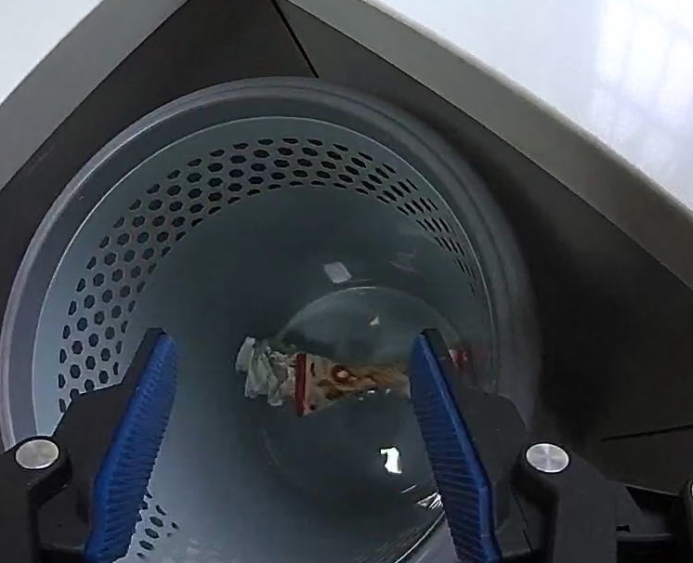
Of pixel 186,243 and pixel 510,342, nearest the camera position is pixel 510,342.
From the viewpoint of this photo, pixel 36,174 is 269 millimeters away.
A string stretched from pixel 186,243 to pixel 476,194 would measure 209 millimeters.
